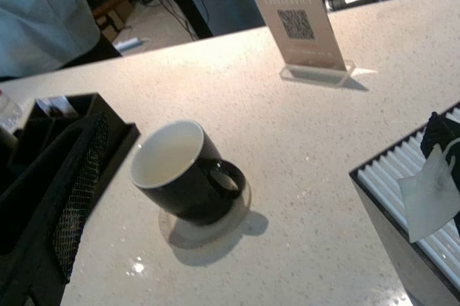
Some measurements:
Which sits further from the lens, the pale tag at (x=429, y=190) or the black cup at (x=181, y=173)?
The black cup is farther.

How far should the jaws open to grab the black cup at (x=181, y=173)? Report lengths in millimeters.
Approximately 83 mm.

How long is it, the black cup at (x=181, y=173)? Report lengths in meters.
About 0.119 m.

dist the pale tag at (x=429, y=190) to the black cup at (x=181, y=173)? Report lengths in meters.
~0.318 m

